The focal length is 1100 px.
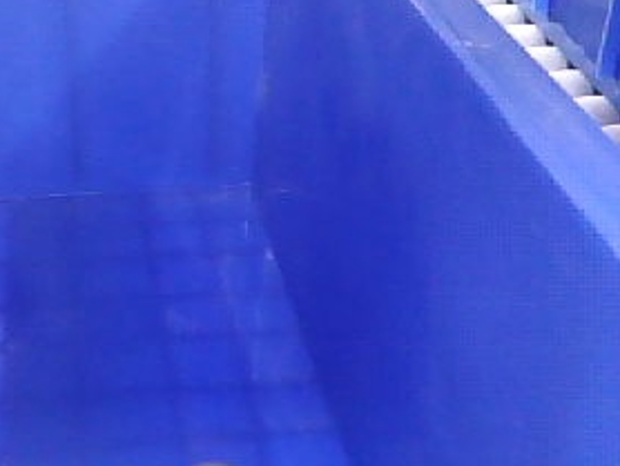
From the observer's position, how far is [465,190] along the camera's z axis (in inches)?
10.84

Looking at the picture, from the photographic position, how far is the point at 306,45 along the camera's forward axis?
16.85 inches

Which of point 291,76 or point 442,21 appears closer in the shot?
point 442,21

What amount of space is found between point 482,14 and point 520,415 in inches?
4.42

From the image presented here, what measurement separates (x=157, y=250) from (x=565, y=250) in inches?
11.42

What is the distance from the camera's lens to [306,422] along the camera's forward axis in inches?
15.65

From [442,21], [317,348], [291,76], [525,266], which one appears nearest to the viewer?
[525,266]

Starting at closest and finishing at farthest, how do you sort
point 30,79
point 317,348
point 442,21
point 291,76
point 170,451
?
1. point 442,21
2. point 170,451
3. point 317,348
4. point 291,76
5. point 30,79

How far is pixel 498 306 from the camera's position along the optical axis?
0.841 feet

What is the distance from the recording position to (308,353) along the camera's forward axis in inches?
16.97

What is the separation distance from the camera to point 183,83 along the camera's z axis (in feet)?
1.673

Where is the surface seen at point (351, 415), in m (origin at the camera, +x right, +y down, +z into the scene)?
(0.014, 0.062, 0.375)

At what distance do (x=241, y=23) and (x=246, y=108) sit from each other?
4.1 cm

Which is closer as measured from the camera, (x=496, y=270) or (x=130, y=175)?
(x=496, y=270)

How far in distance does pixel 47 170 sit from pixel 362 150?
0.213m

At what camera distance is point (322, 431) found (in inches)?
15.52

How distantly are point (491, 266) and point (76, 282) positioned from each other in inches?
9.83

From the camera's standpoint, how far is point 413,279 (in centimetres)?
31.3

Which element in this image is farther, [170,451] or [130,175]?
[130,175]

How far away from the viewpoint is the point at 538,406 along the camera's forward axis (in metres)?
0.238

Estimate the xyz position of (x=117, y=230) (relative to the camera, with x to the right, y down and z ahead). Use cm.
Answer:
(-8.8, -0.1, 50.2)

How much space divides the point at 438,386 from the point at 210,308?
175 millimetres

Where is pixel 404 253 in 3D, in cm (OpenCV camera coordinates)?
(2.7, 0.6, 31.9)
